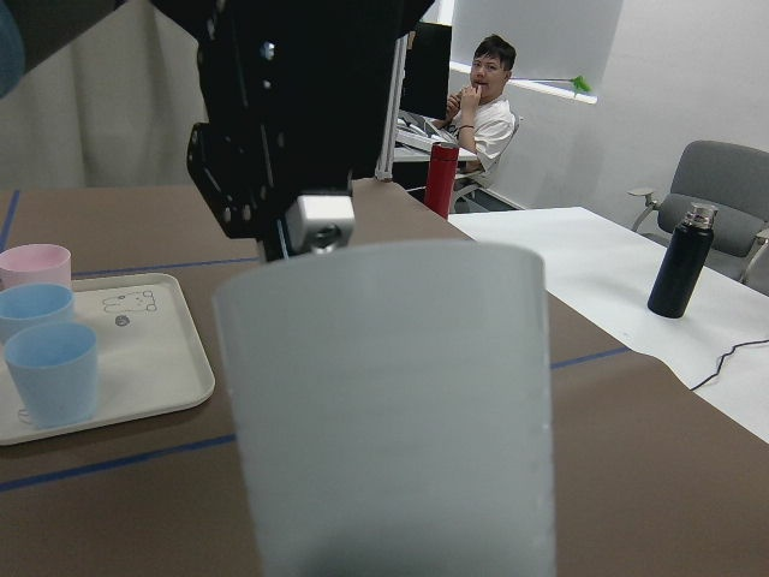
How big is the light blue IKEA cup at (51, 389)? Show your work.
Actual size: about 10.0 cm
Endpoints: (50, 324), (53, 426)
Size in the image = sqrt((53 - 50)^2 + (426 - 324)^2) = 102 px
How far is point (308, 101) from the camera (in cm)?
16.4
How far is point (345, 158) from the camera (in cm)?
17.7
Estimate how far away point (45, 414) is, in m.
0.513
